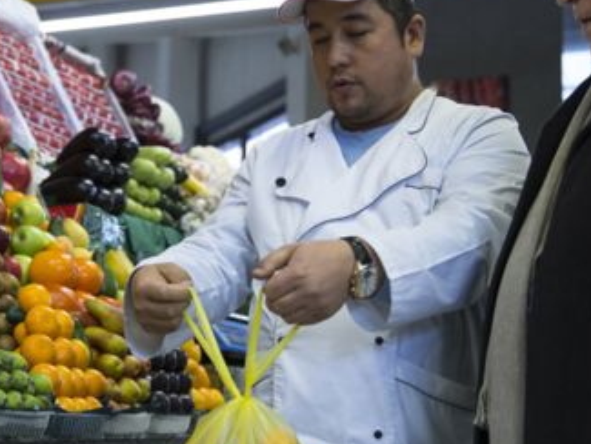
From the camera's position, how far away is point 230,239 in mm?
2634

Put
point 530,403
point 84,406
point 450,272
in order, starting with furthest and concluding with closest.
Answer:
point 84,406 > point 450,272 > point 530,403

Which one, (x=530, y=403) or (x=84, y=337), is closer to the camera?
(x=530, y=403)

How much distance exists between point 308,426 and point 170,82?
14.4 meters

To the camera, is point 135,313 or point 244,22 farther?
point 244,22

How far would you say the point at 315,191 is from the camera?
8.12ft

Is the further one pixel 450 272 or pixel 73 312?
pixel 73 312

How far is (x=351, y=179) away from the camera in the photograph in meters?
2.44

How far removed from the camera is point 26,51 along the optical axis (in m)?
5.38

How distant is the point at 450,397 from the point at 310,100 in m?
10.2

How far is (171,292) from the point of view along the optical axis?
2279 millimetres

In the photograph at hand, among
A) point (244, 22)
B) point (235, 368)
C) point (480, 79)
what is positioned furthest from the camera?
point (244, 22)

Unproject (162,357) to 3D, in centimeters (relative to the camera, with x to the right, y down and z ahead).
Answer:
(-39, 40, 376)

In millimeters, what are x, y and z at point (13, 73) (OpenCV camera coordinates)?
(-1146, -603, 5086)

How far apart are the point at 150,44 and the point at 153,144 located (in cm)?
1144

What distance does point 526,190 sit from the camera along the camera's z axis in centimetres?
201

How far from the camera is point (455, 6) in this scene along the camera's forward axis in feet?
31.6

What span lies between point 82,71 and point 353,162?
3.76 metres

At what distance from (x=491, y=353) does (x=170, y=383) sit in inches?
76.1

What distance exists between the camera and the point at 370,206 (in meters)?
2.41

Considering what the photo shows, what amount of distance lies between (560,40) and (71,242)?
19.5 ft

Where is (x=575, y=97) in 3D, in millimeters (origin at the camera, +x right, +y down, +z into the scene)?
(463, -207, 2143)

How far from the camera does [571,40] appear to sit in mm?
11618
